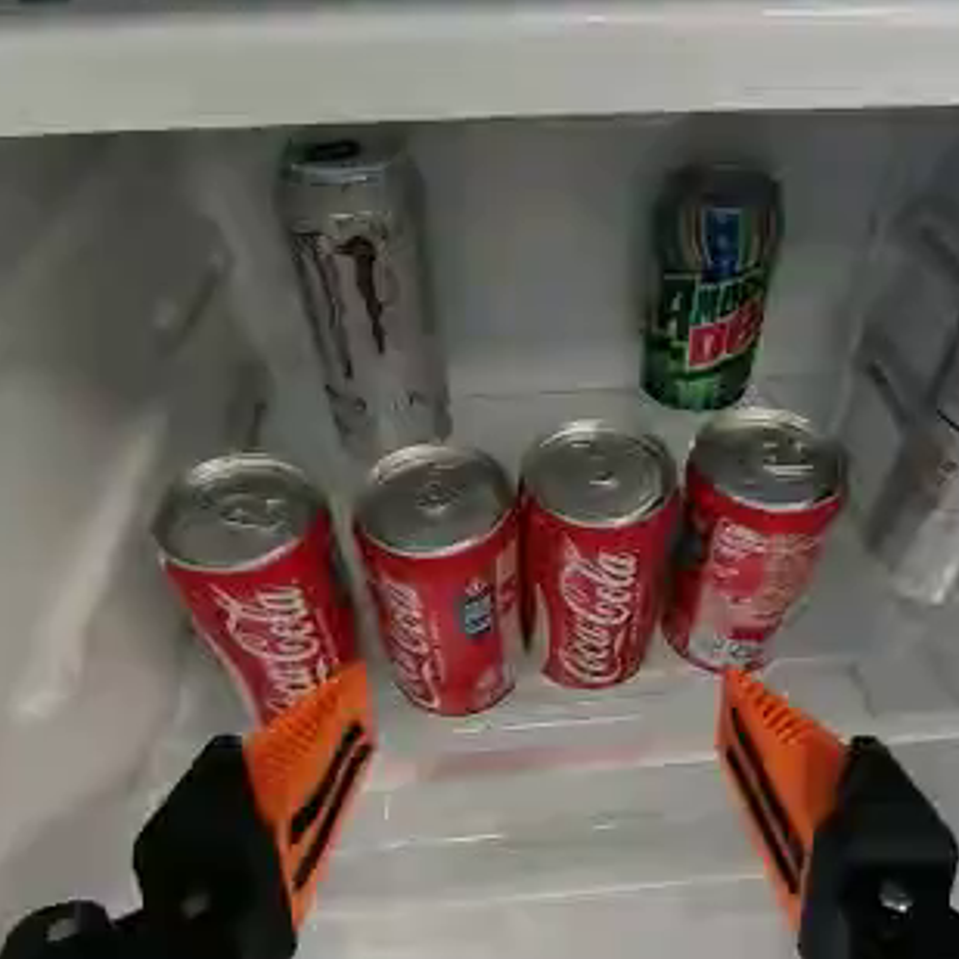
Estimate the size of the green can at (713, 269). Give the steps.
True size ≈ 12.3 cm
Edge pixels: (699, 406), (724, 166)
Apparent size = √((724 - 699)² + (406 - 166)²) = 241 px
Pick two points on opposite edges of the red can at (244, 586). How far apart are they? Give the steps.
True size ≈ 5.1 cm
Edge pixels: (190, 615), (329, 541)
Apparent size = √((329 - 190)² + (615 - 541)²) = 157 px
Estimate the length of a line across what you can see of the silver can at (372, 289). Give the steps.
True size ≈ 5.8 cm
Edge pixels: (304, 306), (428, 276)
Apparent size = √((428 - 304)² + (306 - 276)²) = 128 px
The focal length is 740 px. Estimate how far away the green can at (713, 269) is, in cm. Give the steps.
Distance = focal length · true size / apparent size = 740 · 12.3 / 241 = 37.8 cm
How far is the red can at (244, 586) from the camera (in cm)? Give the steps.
Distance = focal length · true size / apparent size = 740 · 5.1 / 157 = 24.0 cm
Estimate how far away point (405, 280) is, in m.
0.339
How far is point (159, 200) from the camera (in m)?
0.331
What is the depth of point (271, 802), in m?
0.136
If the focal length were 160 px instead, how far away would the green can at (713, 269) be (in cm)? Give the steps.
Distance = focal length · true size / apparent size = 160 · 12.3 / 241 = 8.2 cm
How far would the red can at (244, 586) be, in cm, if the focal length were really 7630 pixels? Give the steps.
Distance = focal length · true size / apparent size = 7630 · 5.1 / 157 = 247.9 cm
